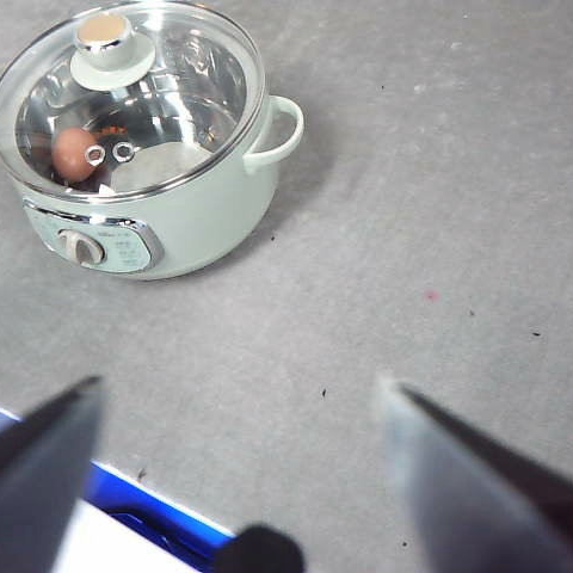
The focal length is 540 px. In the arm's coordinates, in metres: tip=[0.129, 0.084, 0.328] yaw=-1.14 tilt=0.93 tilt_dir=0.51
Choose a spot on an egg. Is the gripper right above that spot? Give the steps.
Egg: at (73, 154)
Spot straight below the gripper: (287, 555)
Error right in the picture ≈ -0.186 m
Error up in the picture ≈ 0.320 m
Picture right, in the arm's axes = (cos(yaw), sin(yaw)) = (cos(-1.14), sin(-1.14)) = (0.418, -0.909)
Picture up, in the arm's axes = (-sin(yaw), cos(yaw)) = (0.909, 0.418)
Move = error right × picture right + error up × picture up = -0.186 × (0.418, -0.909) + 0.320 × (0.909, 0.418) = (0.213, 0.303) m
Goal = tip + move = (0.129, 0.084) + (0.213, 0.303) = (0.342, 0.387) m
Distance to move = √(0.213² + 0.303²) = 0.370 m
Lined up (within 0.02 m)? 0.370 ≥ 0.02, so no
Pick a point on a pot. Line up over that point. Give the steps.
Pot: at (184, 228)
Spot straight below the gripper: (287, 555)
Error right in the picture ≈ -0.077 m
Error up in the picture ≈ 0.231 m
Picture right, in the arm's axes = (cos(yaw), sin(yaw)) = (cos(-1.14), sin(-1.14)) = (0.418, -0.909)
Picture up, in the arm's axes = (-sin(yaw), cos(yaw)) = (0.909, 0.418)
Move = error right × picture right + error up × picture up = -0.077 × (0.418, -0.909) + 0.231 × (0.909, 0.418) = (0.178, 0.167) m
Goal = tip + move = (0.129, 0.084) + (0.178, 0.167) = (0.307, 0.251) m
Distance to move = √(0.178² + 0.167²) = 0.244 m
Already lined up (within 0.02 m)? 0.244 ≥ 0.02, so no
